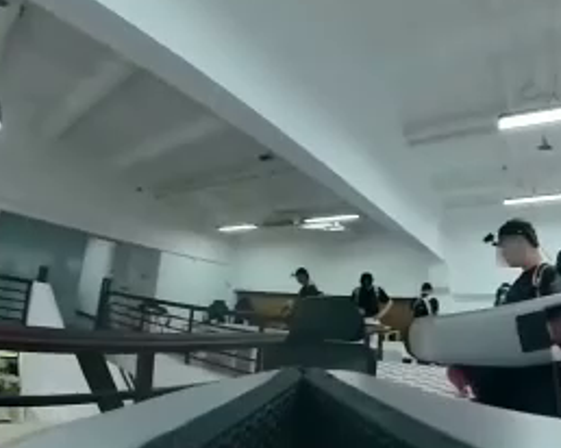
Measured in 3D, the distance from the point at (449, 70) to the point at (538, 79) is 1.11 m.
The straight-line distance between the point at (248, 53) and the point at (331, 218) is 4.96 m.
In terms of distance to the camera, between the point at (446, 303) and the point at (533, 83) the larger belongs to the point at (446, 303).
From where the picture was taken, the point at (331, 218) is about 6.50 m away.
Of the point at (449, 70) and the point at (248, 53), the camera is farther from the point at (449, 70).
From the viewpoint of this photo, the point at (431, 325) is 0.17 m away.
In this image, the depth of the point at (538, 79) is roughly 2.97 m.
